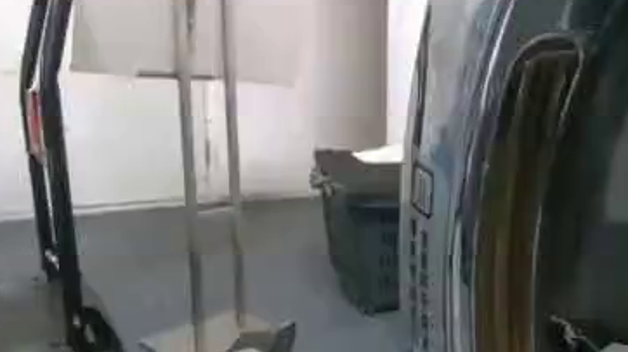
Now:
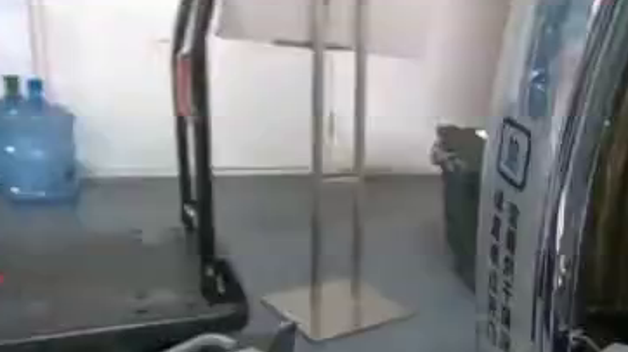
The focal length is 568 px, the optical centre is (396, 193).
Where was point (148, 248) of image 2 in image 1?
[3, 302]
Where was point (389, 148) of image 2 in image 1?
[262, 174]
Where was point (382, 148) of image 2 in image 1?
[254, 174]
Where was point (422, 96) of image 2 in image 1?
[297, 120]
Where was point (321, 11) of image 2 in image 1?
[185, 42]
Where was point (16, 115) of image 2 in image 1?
out of view
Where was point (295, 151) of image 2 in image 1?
[162, 183]
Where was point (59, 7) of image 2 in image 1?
out of view
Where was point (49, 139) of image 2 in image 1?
out of view
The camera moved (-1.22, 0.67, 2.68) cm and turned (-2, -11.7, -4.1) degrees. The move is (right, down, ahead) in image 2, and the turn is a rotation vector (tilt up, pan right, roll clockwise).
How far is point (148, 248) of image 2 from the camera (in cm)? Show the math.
In image 1: (3, 302)
Lens distortion: too large to triangulate
Estimated depth: about 120.5 cm
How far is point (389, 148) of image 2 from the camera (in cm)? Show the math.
In image 1: (262, 174)
Lens distortion: small
Corrected for the turn = (262, 174) rotated by (2, 11.7, 4.1) degrees = (383, 150)
Parallax in x = 383 - 389 = -6 px, too small to triangulate
Estimated depth: about 277.3 cm
